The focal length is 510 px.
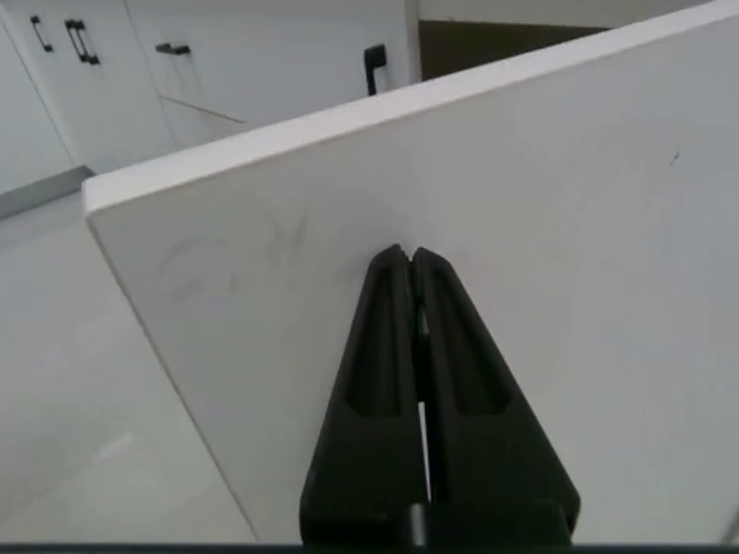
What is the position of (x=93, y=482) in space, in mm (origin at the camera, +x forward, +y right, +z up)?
(950, -524, -391)

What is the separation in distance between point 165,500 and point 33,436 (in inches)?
15.75

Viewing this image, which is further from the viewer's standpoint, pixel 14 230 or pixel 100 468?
pixel 14 230

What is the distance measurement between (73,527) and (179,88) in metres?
0.834

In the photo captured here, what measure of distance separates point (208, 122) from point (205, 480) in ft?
2.240

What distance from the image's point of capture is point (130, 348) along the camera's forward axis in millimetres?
1275

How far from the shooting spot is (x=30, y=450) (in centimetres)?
103.4

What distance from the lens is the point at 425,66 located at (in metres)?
0.513

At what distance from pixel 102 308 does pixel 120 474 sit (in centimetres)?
63.9

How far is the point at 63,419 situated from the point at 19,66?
1342mm

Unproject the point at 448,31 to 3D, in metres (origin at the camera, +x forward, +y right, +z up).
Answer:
(0.476, 0.076, 0.235)

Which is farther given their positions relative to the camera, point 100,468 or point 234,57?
point 100,468

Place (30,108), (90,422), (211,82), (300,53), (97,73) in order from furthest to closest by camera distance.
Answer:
1. (30,108)
2. (97,73)
3. (90,422)
4. (211,82)
5. (300,53)

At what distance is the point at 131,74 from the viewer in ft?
3.926

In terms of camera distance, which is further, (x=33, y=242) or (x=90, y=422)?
(x=33, y=242)

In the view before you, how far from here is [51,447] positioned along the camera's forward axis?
3.411 feet

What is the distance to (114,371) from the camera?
121.0cm

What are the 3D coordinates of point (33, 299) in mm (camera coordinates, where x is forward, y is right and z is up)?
(1529, -1024, -68)

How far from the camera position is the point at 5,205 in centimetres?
192.4

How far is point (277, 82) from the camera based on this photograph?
0.687m

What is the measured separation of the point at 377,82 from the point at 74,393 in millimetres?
1060

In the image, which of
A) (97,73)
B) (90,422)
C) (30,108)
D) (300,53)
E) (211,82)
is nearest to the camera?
(300,53)

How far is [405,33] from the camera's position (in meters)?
0.476
